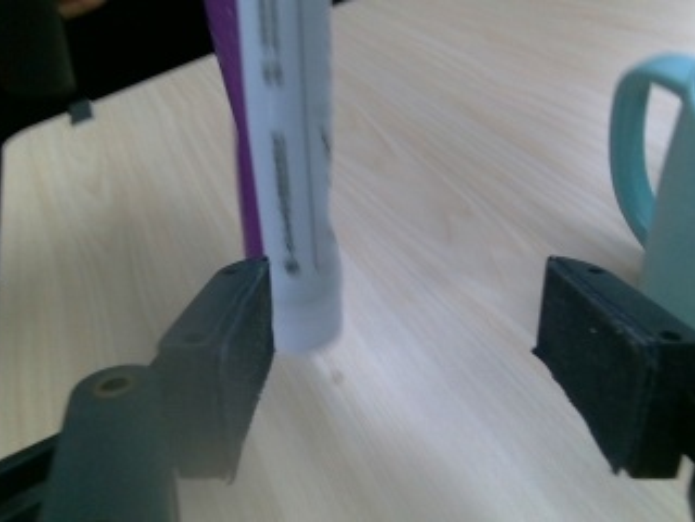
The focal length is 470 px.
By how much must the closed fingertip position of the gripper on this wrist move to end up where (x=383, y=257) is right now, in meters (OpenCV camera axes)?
(0.006, -0.008, 0.139)

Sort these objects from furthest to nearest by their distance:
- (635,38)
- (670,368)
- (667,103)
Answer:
1. (635,38)
2. (667,103)
3. (670,368)

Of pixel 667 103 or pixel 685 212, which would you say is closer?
pixel 685 212

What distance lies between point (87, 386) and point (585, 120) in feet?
1.04

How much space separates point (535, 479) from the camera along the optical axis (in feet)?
0.54

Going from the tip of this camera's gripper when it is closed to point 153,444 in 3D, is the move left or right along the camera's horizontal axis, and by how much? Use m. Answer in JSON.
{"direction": "left", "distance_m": 0.035}

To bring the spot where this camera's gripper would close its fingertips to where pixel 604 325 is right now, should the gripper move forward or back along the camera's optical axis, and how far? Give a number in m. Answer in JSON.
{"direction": "back", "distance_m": 0.036}

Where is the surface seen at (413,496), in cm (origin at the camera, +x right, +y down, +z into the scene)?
(2.4, 8.5, 16.8)

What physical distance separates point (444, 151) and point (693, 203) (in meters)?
0.18

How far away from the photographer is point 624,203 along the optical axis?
0.20m

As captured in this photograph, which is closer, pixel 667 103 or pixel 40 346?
pixel 40 346

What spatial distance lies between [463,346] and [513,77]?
24.2 centimetres

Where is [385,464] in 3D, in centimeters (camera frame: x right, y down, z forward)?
(1.5, 7.7, 17.8)

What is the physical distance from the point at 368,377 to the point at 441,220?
10.2cm

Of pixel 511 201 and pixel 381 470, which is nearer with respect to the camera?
pixel 381 470

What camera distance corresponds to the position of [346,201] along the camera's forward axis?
0.29 metres

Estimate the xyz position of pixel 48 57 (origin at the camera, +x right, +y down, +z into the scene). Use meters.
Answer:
(-0.109, -0.074, 0.175)

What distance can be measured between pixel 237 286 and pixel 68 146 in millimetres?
419

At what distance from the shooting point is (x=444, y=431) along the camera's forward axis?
18.2cm

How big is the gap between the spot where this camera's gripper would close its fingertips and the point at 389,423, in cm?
9.6

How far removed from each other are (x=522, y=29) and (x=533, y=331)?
0.31 m

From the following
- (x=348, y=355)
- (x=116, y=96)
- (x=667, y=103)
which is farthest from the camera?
(x=116, y=96)

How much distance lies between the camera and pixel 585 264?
9.3 centimetres

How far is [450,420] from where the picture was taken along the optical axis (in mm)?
184

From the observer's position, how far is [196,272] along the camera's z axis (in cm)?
27.4

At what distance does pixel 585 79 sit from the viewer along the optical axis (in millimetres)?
330

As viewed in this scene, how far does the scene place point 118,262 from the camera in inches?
11.62
